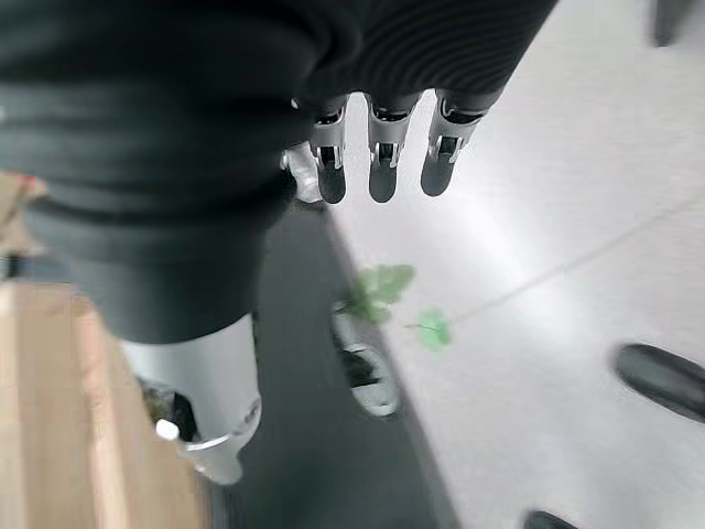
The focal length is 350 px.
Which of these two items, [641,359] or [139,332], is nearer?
[139,332]

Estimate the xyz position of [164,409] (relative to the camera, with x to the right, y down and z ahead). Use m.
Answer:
(-0.035, 0.026, 0.072)

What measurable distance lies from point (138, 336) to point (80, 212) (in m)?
0.02

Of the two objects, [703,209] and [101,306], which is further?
[703,209]

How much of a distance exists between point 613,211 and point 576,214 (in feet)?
0.15

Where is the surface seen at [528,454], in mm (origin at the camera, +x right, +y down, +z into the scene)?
(284, 255, 515)

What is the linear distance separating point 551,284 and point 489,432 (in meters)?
0.25

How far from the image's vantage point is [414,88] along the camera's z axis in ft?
0.30

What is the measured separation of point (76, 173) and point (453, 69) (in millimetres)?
83

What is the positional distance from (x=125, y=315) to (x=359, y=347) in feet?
2.13

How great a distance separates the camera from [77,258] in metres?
0.05

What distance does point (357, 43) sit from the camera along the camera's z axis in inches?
2.61

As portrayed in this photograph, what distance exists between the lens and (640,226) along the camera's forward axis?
49.4 centimetres

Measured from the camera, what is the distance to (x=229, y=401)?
75 mm

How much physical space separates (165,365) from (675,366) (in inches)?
22.97

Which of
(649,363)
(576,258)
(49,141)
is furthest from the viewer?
(576,258)

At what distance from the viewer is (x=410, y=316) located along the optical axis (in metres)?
0.66

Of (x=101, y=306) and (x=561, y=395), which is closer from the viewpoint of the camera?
(x=101, y=306)

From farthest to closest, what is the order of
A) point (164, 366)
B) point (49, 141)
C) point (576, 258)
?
point (576, 258) > point (164, 366) > point (49, 141)

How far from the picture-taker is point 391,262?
70.2 centimetres

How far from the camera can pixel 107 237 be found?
0.05 m

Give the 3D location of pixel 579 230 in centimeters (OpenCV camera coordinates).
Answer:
(37.3, -7.8, 53.3)

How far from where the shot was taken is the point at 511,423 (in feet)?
1.75
